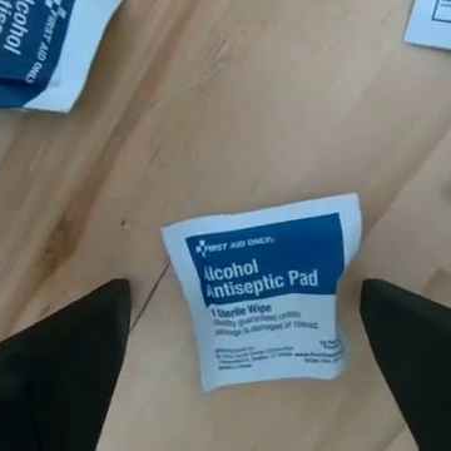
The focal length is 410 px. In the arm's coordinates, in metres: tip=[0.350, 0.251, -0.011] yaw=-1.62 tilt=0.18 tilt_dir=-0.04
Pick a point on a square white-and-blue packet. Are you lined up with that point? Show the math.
Square white-and-blue packet: pixel (268, 292)
Spot straight below the gripper: (251, 301)
Gap right in the image ≈ 0.004 m
Gap up in the image ≈ 0.003 m
Image right, in the arm's axes = (cos(yaw), sin(yaw)) = (cos(-1.62), sin(-1.62)) = (-0.049, -0.999)
Image up, in the arm's axes = (-sin(yaw), cos(yaw)) = (0.999, -0.049)
Move = gap right × image right + gap up × image up = 0.004 × (-0.049, -0.999) + 0.003 × (0.999, -0.049) = (0.003, -0.004) m
Goal = tip + move = (0.350, 0.251) + (0.003, -0.004) = (0.353, 0.247) m
Length of the move = √(0.003² + (-0.004)²) = 0.005 m
Lined up (within 0.02 m)? 0.005 < 0.02, so yes
